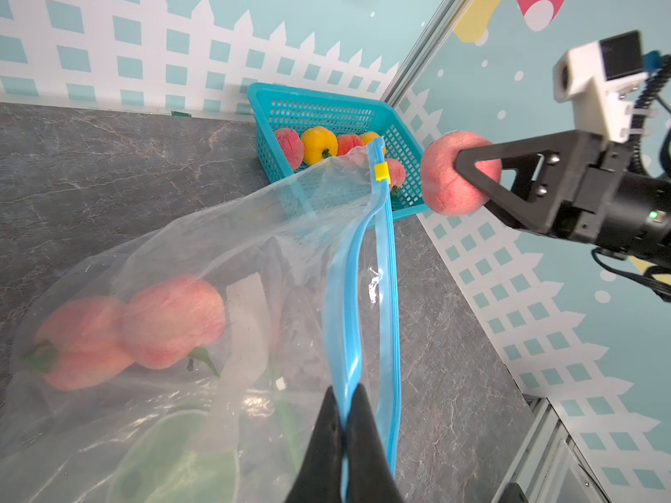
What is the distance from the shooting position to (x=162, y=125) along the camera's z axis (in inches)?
17.39

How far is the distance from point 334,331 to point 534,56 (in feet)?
2.14

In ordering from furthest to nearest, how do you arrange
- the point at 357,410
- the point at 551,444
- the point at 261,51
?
the point at 551,444 → the point at 261,51 → the point at 357,410

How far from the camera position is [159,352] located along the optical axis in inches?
9.88

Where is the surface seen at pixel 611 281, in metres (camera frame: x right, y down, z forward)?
(0.473, 0.047, 0.467)

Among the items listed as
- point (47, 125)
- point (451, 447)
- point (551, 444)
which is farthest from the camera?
point (551, 444)

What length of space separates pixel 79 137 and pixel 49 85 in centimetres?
9.6

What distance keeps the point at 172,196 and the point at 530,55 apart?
2.140 feet

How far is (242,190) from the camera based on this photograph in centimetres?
45.9

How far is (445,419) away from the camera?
1.460 ft

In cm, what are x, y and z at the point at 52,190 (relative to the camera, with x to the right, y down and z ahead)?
(-32.4, -6.5, 33.1)

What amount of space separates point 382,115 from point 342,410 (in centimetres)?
65.4

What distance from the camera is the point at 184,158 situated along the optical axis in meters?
0.43

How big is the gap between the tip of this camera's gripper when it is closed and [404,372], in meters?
0.39

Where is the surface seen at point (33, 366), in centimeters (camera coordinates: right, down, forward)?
(-26.0, 9.3, 25.4)

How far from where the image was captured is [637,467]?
0.49 meters

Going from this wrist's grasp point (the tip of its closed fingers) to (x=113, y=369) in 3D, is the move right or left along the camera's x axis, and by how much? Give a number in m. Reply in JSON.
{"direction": "left", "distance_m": 0.196}

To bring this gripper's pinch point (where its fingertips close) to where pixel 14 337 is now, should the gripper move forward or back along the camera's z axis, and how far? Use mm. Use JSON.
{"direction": "forward", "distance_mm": 169}

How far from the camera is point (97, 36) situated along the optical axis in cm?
37.1

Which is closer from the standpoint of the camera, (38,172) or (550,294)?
(38,172)

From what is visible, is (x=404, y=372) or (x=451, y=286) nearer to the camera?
(x=404, y=372)

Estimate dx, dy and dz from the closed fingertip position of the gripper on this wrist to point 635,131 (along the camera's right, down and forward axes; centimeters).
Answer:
(20.5, -12.5, 8.9)

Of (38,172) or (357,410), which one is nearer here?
(357,410)

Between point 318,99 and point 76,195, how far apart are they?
0.38 metres

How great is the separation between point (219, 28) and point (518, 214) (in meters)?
0.48

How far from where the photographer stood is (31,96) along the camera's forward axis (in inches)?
15.39

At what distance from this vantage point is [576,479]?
510mm
